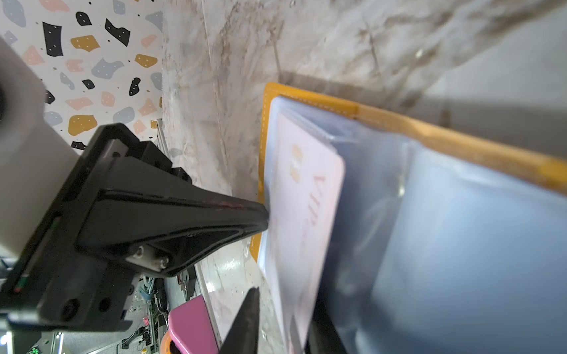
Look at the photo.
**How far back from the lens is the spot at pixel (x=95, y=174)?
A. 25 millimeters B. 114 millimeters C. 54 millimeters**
B. 114 millimeters

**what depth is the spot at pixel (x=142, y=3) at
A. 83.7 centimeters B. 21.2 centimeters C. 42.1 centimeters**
C. 42.1 centimeters

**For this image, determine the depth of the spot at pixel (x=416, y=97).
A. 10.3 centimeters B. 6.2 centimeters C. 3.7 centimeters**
B. 6.2 centimeters

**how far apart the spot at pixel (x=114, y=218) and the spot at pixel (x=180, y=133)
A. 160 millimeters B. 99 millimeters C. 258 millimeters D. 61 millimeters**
C. 258 millimeters

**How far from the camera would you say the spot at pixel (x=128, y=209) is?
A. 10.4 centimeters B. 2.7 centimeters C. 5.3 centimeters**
A. 10.4 centimeters

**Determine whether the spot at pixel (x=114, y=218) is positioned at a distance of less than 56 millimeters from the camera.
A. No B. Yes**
A. No

